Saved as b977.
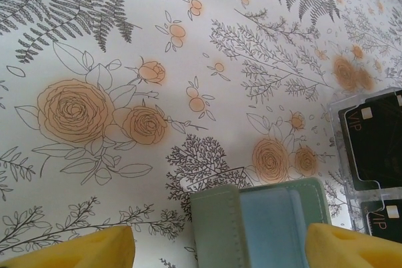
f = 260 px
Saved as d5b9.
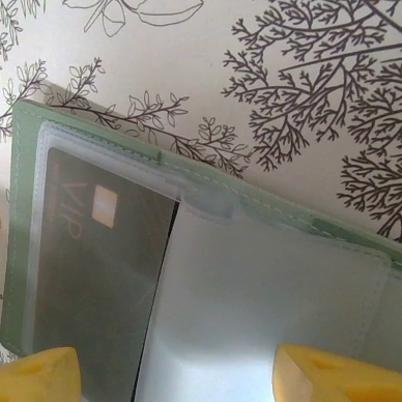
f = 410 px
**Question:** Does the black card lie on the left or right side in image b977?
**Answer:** Right

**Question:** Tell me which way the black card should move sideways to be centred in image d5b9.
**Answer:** Right

